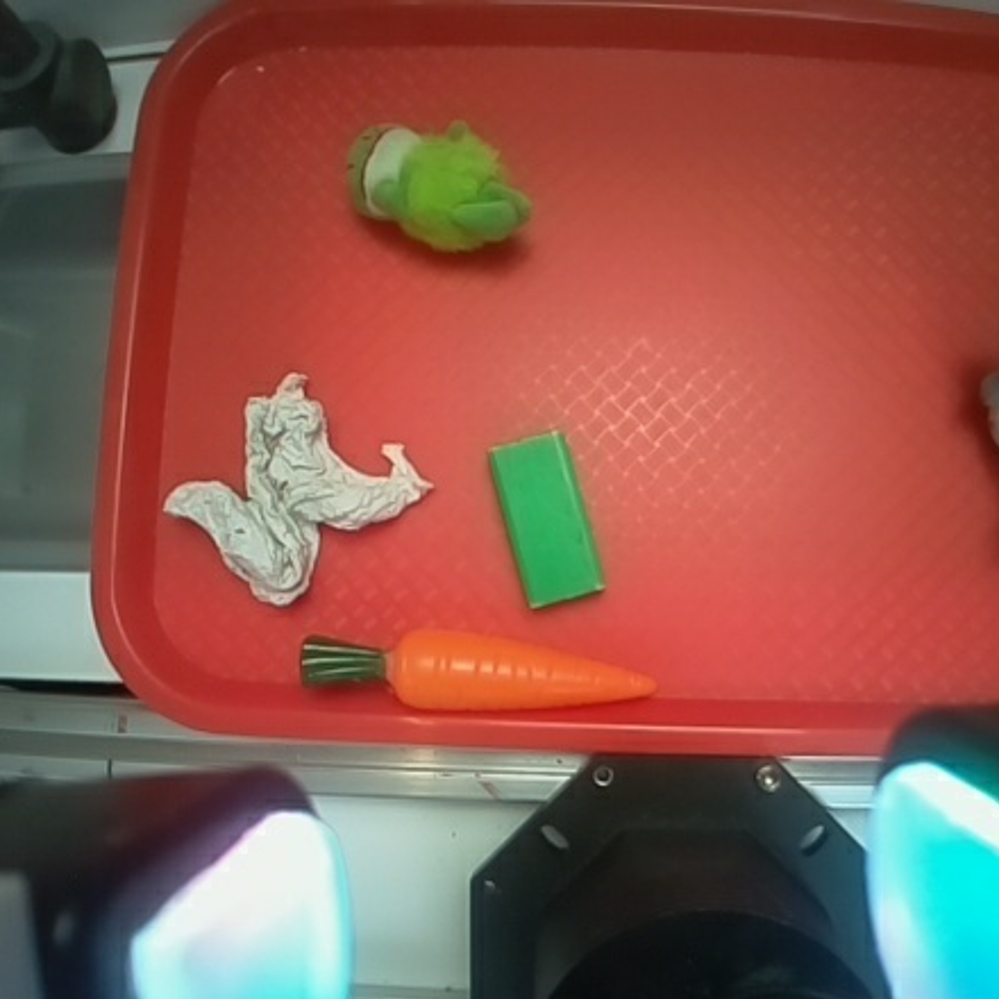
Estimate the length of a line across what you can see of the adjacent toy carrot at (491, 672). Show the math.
Actual size ~ 11.8 cm
Edges: (300, 672), (634, 672)
Apparent size = 634 - 300 = 334 px
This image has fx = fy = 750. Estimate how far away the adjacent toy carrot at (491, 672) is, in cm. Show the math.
Depth = focal length * actual size / apparent size = 750 * 11.8 / 334 = 26.5 cm
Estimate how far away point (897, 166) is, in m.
0.299
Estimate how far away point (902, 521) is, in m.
0.288
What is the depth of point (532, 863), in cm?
26.2
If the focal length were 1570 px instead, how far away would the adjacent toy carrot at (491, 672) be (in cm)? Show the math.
Depth = focal length * actual size / apparent size = 1570 * 11.8 / 334 = 55.5 cm
